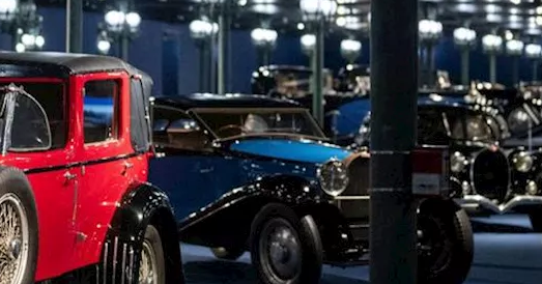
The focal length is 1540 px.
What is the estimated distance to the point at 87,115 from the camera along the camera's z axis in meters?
14.0

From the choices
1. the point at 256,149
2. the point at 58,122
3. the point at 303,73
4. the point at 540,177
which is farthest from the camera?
the point at 303,73

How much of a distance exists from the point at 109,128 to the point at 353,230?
3.32 meters

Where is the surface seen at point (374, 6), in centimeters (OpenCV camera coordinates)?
(44, -57, 656)

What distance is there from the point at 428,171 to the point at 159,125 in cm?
884

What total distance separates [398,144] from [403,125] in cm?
8

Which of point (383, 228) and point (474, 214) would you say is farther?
point (474, 214)

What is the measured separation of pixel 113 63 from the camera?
10.7 meters

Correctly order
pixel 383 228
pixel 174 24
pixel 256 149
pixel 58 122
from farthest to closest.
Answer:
1. pixel 174 24
2. pixel 256 149
3. pixel 58 122
4. pixel 383 228

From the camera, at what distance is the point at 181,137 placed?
14.9 m

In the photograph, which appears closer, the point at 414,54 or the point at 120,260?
the point at 414,54

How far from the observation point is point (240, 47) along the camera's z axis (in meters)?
60.4

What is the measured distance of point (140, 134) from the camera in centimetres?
1106

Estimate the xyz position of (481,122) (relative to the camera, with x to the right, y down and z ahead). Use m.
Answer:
(2.60, -0.24, 19.43)

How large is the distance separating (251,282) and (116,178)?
417 centimetres

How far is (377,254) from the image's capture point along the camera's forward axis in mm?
6595

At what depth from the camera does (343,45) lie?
4893 centimetres

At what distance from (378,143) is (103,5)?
33.9 m

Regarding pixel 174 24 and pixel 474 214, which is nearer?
pixel 474 214

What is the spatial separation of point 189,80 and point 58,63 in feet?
157

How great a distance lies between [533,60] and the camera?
6640 cm

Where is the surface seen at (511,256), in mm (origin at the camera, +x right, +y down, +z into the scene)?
(2577, 1227, 16933)

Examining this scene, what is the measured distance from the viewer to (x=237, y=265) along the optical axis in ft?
51.5
